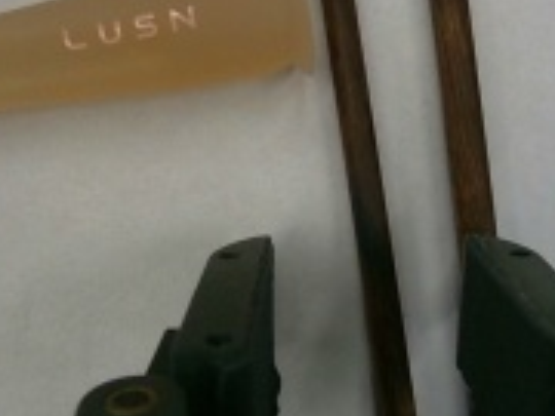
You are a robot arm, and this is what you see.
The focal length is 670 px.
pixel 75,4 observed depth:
10 centimeters
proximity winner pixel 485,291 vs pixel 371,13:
pixel 485,291
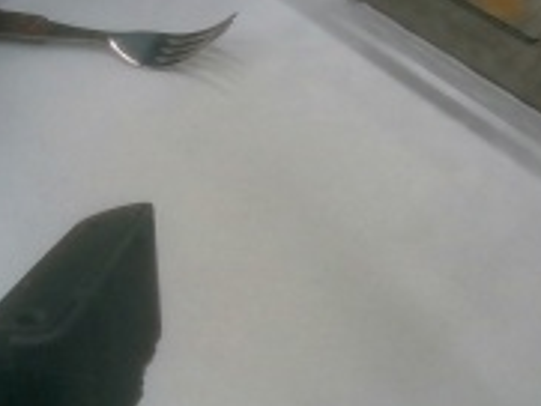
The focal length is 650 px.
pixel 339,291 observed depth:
22 centimeters
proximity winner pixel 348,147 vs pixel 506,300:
pixel 506,300
